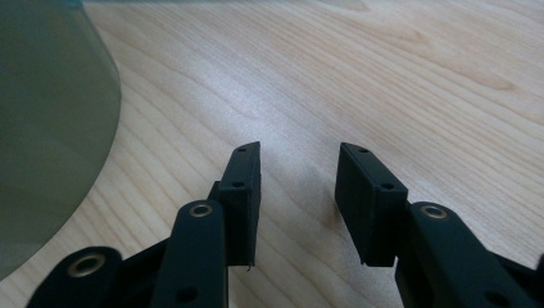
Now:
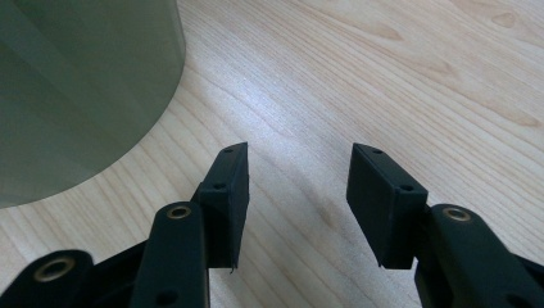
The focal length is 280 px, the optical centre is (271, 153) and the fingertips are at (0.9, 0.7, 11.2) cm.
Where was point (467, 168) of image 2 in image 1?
[443, 137]
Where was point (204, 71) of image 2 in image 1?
[161, 55]
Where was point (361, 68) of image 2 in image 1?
[327, 42]
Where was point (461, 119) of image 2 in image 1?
[434, 88]
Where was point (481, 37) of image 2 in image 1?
[451, 4]
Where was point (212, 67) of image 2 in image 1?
[169, 51]
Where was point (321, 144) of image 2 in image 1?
[288, 123]
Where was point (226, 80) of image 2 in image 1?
[184, 63]
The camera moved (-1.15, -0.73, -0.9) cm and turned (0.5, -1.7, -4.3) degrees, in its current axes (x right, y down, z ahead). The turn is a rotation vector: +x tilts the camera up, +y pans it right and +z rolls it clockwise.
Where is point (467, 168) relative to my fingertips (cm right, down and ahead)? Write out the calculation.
Match in image 1: (443, 137)
Lens distortion: small
With the camera's turn undone = (443, 137) rotated by (-0.5, 1.7, 4.3) degrees = (455, 153)
Shift in y = 153 − 168 = -15 px
Pixels from centre = 153 − 153 = 0 px
Depth = (focal length × move down − pixels from centre × move ahead) ÷ shift = (280 × (-0.73) − 0 × (-0.9)) ÷ (-15) = (-204.4 − 0) ÷ (-15) = -204.4 ÷ (-15) = 13.6 cm
Right of the camera = (x − centre x) × depth ÷ focal length = (467 − 271) × 13.6 ÷ 280 = 9.5 cm
Down from the camera = (y − centre y) × depth ÷ focal length = (168 − 153) × 13.6 ÷ 280 = 0.7 cm
From the fingertips = (right, down, depth) − fingertips = (9.5, 0.7, 13.6) − (0.9, 0.7, 11.2) = (8.6, 0.0, 2.4) cm
Between the fingers? no
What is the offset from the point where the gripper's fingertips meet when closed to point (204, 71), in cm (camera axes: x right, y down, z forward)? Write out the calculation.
Match in image 1: (161, 55)
Lens distortion: small
With the camera's turn undone = (161, 55) rotated by (-0.5, 1.7, 4.3) degrees = (178, 51)
Shift in x = 178 − 204 = -26 px
Pixels from centre = 178 − 271 = -93 px
Depth = (focal length × move right − pixels from centre × move ahead) ÷ shift = (280 × (-1.15) − (-93) × (-0.9)) ÷ (-26) = (-322 − 83.7) ÷ (-26) = -405.7 ÷ (-26) = 15.6 cm
Right of the camera = (x − centre x) × depth ÷ focal length = (204 − 271) × 15.6 ÷ 280 = -3.7 cm
Down from the camera = (y − centre y) × depth ÷ focal length = (71 − 153) × 15.6 ÷ 280 = -4.6 cm
From the fingertips = (right, down, depth) − fingertips = (-3.7, -4.6, 15.6) − (0.9, 0.7, 11.2) = (-4.6, -5.3, 4.4) cm
Between the fingers? no
